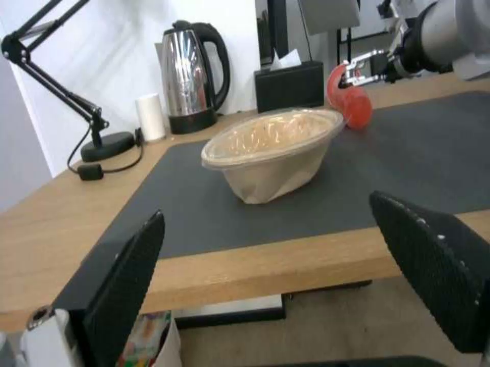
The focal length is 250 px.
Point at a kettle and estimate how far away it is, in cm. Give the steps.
Position in the image: (193, 101)
Endpoints: (162, 80), (229, 69)
Size in the image = √((229 − 162)² + (80 − 69)²) = 68 px
True size ≈ 19.7 cm
Depth = focal length × true size ÷ size in the image = 250 × 19.7 ÷ 68 = 72.4 cm
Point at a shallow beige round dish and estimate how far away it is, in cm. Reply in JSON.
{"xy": [268, 154], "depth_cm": 27.8}
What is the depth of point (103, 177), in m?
0.559
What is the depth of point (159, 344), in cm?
83.7
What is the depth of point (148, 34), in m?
0.788
